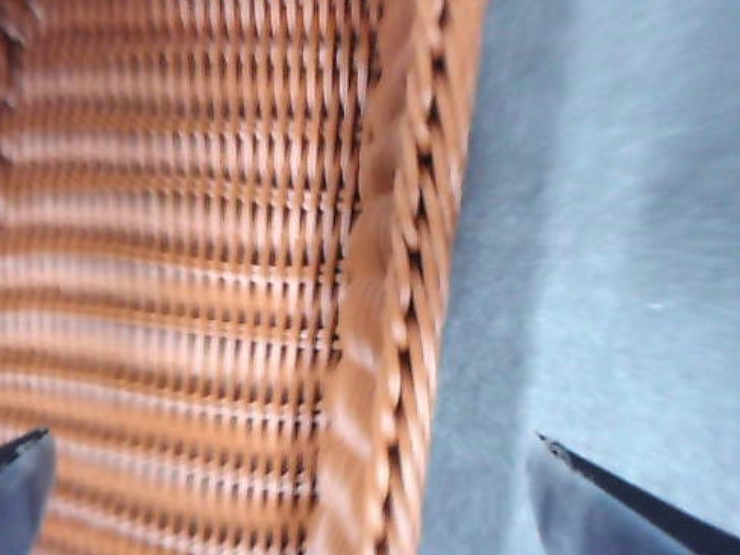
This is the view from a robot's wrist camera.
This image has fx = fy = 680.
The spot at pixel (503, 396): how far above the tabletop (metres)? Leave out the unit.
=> 0.000
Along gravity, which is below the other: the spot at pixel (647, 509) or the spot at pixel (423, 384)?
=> spot at pixel (423, 384)
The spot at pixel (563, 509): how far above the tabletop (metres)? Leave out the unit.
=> 0.114
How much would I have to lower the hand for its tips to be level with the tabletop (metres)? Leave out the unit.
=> 0.088
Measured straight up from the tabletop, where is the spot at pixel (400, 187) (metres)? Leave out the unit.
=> 0.069
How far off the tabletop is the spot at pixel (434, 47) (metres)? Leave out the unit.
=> 0.068
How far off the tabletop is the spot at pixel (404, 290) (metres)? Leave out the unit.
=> 0.071
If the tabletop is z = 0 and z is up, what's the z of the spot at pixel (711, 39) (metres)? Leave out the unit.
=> 0.000
